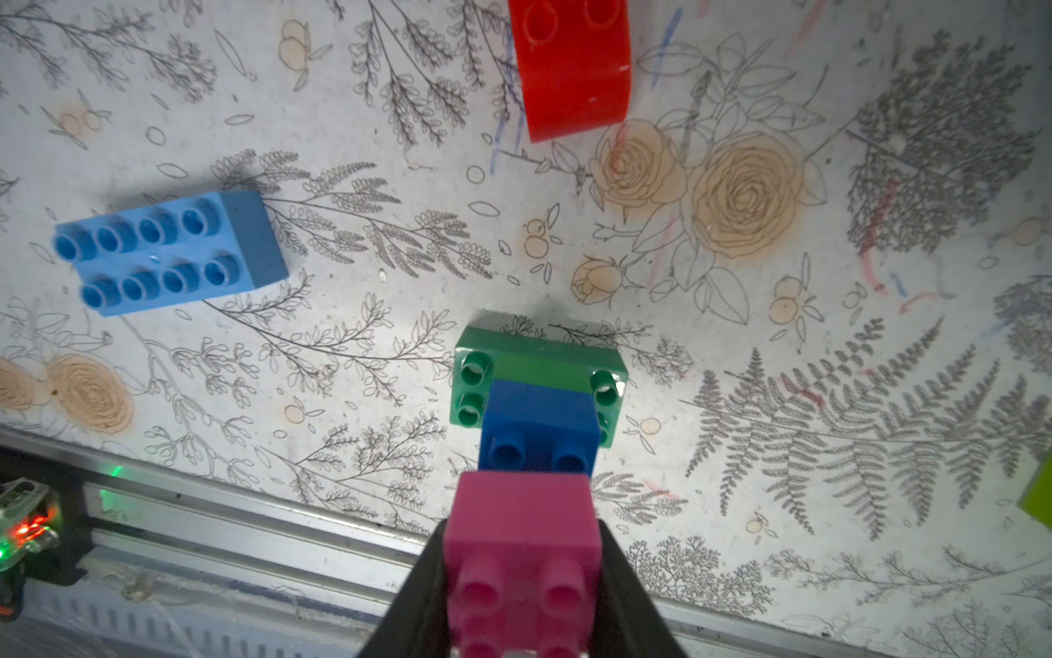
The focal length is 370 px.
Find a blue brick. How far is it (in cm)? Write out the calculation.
Position in the image: (538, 421)
Opposite edges: (482, 424), (600, 434)
Apparent size = √((600 − 482)² + (434 − 424)²) = 118 px
True size ≈ 3.2 cm
Depth = focal length × true size / apparent size = 370 × 3.2 / 118 = 10.0 cm
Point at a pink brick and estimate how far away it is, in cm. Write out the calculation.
Position in the image: (520, 544)
Opposite edges: (445, 564), (599, 564)
Apparent size = 599 − 445 = 154 px
True size ≈ 3.0 cm
Depth = focal length × true size / apparent size = 370 × 3.0 / 154 = 7.2 cm
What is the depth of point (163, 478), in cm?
18.4
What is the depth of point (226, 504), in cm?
18.7
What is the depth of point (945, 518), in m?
0.168
